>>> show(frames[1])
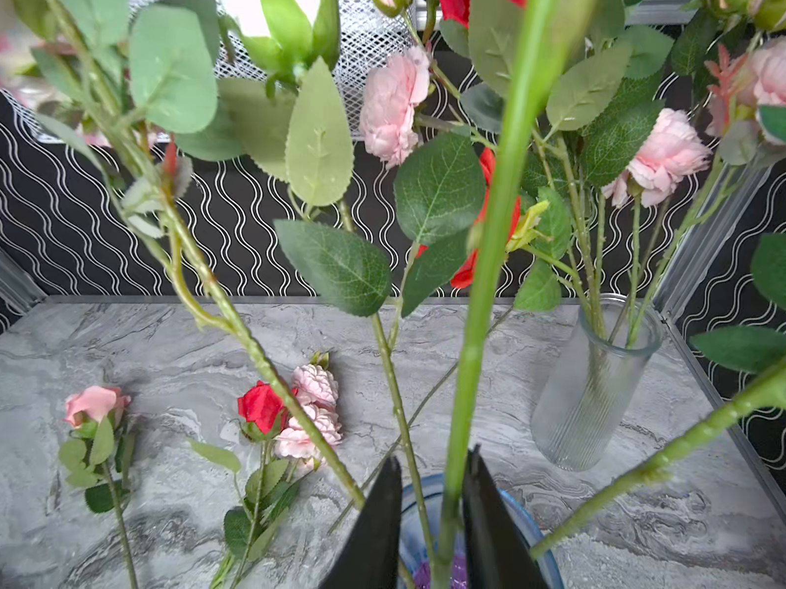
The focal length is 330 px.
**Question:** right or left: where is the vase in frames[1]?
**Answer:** right

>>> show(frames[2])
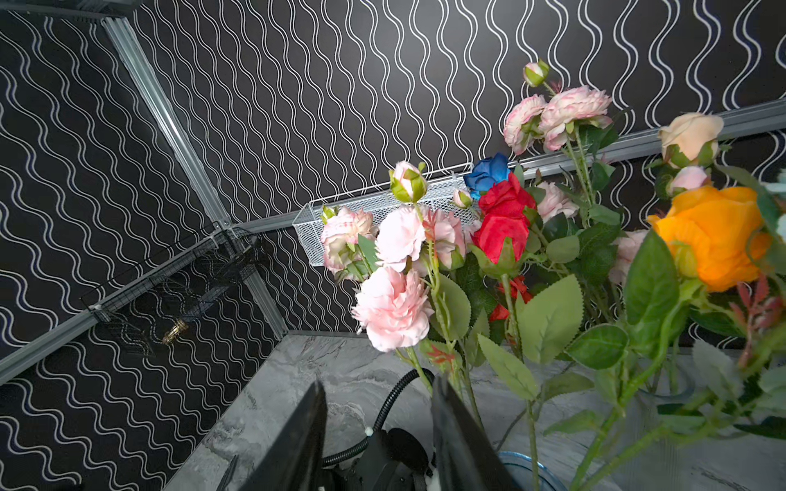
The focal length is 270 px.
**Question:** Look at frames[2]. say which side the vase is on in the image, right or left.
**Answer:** right

